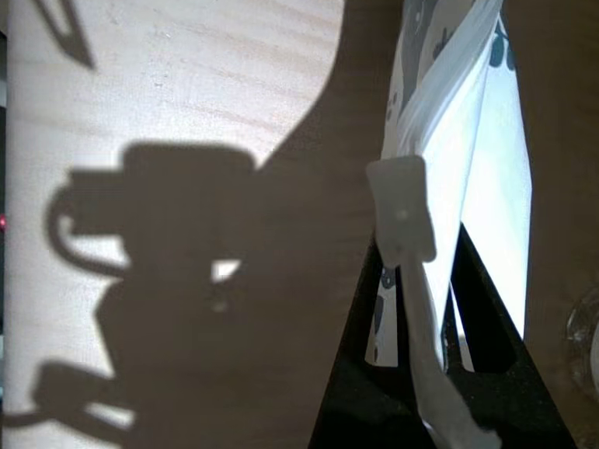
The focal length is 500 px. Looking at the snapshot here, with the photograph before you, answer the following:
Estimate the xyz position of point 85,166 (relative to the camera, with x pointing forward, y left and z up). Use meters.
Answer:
(0.208, 0.082, 0.022)

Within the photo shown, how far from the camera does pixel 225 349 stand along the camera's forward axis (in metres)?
0.21

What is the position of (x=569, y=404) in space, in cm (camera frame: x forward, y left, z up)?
(24.7, -14.4, -9.7)

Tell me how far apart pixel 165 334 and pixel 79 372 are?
0.108 ft

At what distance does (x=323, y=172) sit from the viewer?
22.4 centimetres

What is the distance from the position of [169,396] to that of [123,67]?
0.13 metres

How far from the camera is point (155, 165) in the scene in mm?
212

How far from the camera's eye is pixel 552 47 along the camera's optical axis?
0.25 meters

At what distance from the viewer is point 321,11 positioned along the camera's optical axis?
22.6 centimetres

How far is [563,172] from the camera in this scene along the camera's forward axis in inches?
9.78

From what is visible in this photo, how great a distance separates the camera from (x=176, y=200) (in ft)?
0.70

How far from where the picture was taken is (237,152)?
8.57 inches

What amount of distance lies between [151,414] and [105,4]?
0.534 ft

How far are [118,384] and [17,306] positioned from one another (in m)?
0.05

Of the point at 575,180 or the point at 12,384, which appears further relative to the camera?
the point at 575,180
